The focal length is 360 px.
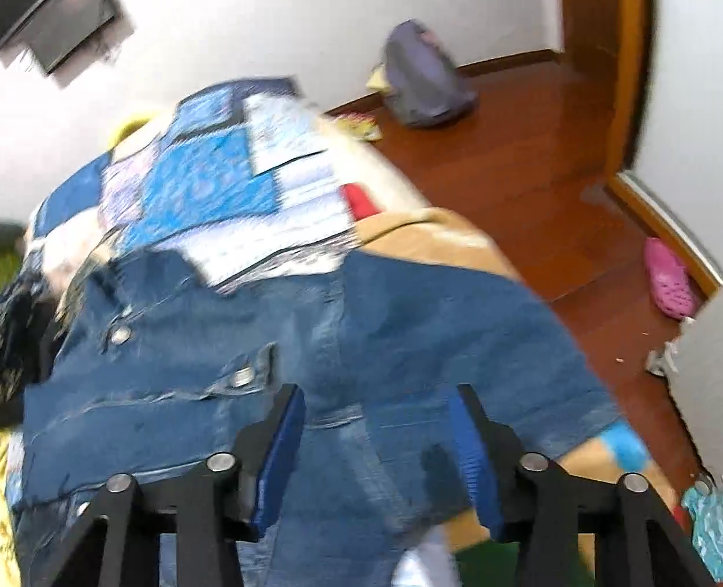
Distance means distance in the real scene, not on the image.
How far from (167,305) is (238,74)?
1265 mm

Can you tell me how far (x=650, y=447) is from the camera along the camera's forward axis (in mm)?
509

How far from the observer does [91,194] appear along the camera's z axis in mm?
611

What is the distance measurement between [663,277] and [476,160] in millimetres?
701

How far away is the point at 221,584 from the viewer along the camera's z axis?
42mm

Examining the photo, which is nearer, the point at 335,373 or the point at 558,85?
the point at 335,373

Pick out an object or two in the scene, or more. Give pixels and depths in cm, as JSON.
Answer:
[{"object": "grey bag", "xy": [424, 80], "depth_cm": 116.5}, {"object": "wooden floor", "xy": [528, 172], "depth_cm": 100.9}, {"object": "pink shoe", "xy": [670, 276], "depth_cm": 64.9}]

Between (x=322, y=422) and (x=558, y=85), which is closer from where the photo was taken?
(x=322, y=422)

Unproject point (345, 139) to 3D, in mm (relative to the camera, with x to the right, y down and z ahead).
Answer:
(-28, -261, 565)

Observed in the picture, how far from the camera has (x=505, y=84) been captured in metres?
1.366

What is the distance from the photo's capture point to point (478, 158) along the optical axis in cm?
110.0

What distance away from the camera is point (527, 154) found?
3.470 feet

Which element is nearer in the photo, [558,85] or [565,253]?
[565,253]

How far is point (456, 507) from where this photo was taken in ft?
0.577

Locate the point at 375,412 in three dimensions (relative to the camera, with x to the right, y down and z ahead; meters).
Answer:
(0.009, 0.079, 0.227)

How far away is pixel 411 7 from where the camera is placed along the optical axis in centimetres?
113.4

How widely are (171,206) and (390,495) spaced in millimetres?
536

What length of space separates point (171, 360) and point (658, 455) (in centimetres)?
86.7
